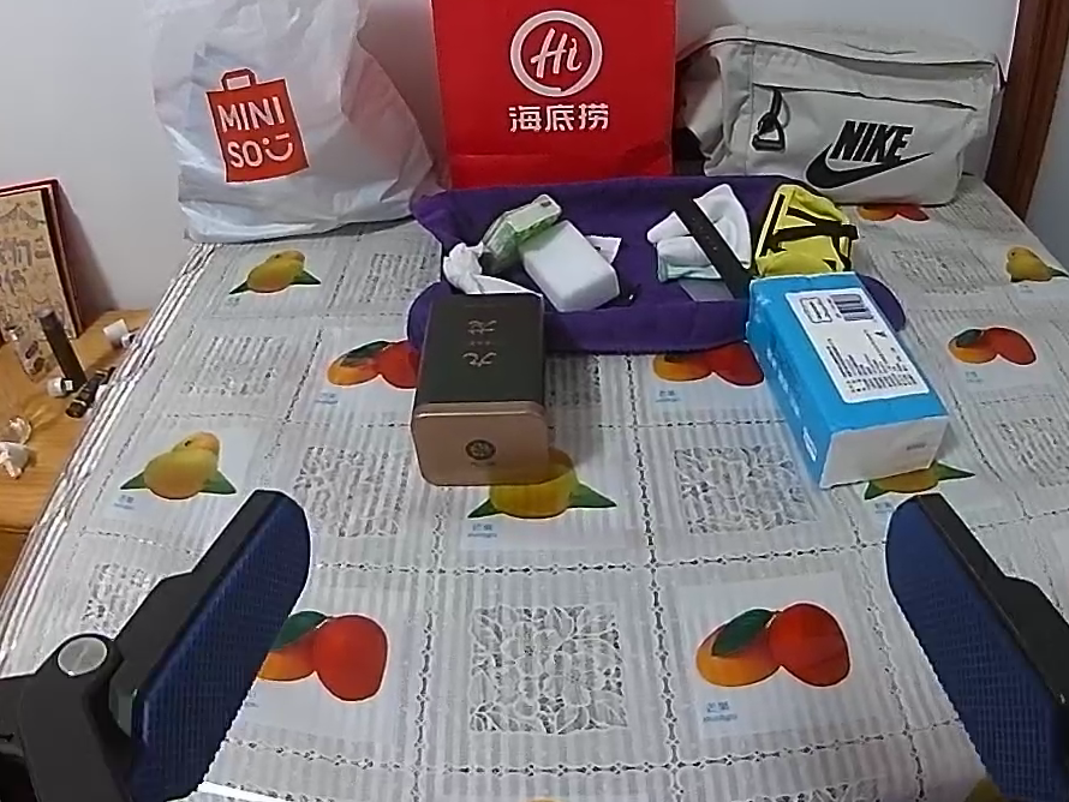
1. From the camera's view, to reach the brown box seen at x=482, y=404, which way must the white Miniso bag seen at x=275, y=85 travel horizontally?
right
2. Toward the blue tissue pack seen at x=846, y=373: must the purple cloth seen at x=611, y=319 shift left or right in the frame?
right
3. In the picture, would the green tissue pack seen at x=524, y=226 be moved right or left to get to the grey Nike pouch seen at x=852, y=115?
right
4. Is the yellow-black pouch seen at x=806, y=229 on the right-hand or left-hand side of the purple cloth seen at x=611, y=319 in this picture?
right
